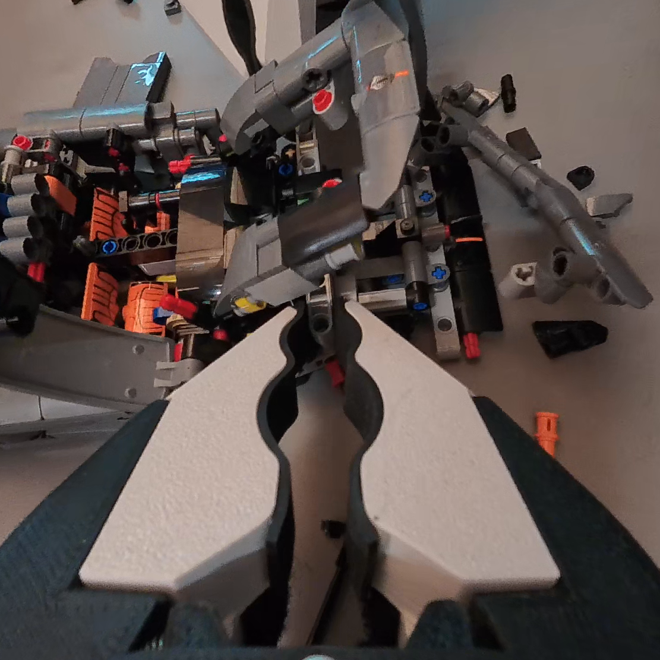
Which is closer to the camera if you compare the loose grey curved assembly at pixel (549, 205) and pixel (441, 445)?
A: pixel (441, 445) B: the loose grey curved assembly at pixel (549, 205)
Answer: A: pixel (441, 445)
I'd like the distance from the camera to the light grey beam at pixel (324, 301).
A: 8 centimeters B: 14 centimeters
Answer: B: 14 centimeters
What's farther from the viewpoint: the pale table at pixel (617, 464) or the dark grey curved panel at pixel (308, 242)?
A: the pale table B: the dark grey curved panel
Answer: A: the pale table
Estimate the distance between the camera and pixel (656, 584).
A: 6 centimeters B: 3 centimeters
Answer: A: 6 centimeters
What depth would a depth sensor at the camera report for pixel (123, 527)?
A: 22 centimeters B: 7 centimeters C: 12 centimeters
Answer: B: 7 centimeters
How far does the pale table at pixel (617, 464) sit from the dark grey curved panel at pixel (308, 242)?
A: 8 centimeters B: 12 centimeters
Answer: B: 12 centimeters
What's the distance from my viewpoint to pixel (519, 360)?
A: 17 centimeters B: 33 centimeters
Answer: A: 17 centimeters
